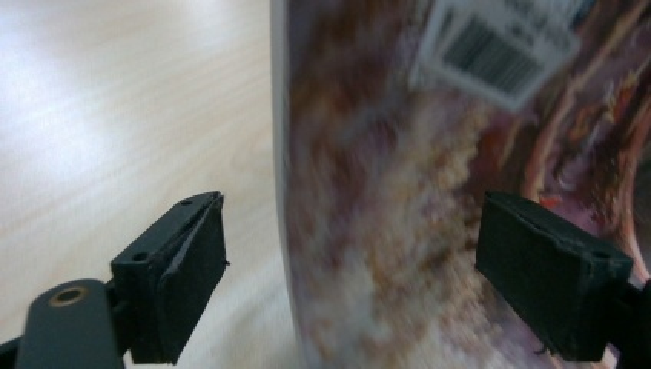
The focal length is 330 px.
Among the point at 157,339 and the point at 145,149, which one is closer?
the point at 157,339

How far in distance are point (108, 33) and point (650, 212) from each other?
32.1 centimetres

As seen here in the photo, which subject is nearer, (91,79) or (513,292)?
(513,292)

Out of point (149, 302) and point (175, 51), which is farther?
point (175, 51)

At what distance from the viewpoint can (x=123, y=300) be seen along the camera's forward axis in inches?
2.48

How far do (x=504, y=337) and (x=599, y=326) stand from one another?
0.129 feet

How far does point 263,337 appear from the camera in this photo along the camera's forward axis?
0.380 ft

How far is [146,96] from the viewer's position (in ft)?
0.647

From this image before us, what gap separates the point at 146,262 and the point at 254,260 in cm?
7.4

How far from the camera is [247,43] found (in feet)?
0.791

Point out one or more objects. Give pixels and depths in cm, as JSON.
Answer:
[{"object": "bare table", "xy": [115, 116], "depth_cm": 18.5}]

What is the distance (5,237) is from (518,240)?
0.183 meters

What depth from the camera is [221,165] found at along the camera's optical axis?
0.540 ft

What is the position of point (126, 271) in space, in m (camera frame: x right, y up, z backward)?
(-0.037, -0.016, -0.062)

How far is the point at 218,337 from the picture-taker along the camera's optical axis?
0.378 feet

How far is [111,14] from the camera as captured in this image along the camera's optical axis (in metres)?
0.259

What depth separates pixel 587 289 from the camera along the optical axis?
5.4cm

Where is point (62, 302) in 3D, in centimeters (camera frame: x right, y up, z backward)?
(-4.7, -2.1, -5.9)
